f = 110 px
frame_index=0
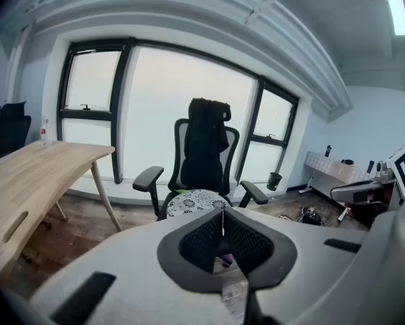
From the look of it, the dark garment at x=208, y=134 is 85 centimetres from the camera.
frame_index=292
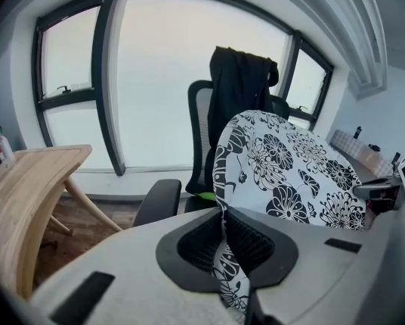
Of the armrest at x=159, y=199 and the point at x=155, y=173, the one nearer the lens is the armrest at x=159, y=199.
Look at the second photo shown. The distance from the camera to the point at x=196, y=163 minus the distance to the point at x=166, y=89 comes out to -30 centimetres.
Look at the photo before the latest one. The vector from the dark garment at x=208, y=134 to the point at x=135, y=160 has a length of 106 centimetres.
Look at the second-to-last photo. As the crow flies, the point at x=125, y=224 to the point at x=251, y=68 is 221 centimetres.
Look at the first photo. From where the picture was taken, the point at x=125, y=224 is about 96 centimetres away.
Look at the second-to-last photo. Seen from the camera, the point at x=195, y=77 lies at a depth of 113 centimetres.
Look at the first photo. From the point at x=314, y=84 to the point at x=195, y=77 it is 179 centimetres.
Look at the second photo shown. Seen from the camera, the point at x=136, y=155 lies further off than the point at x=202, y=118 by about 66 centimetres.
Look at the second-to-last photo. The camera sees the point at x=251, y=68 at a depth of 106 centimetres.
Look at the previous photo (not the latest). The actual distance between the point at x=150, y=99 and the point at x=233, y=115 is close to 104 centimetres.
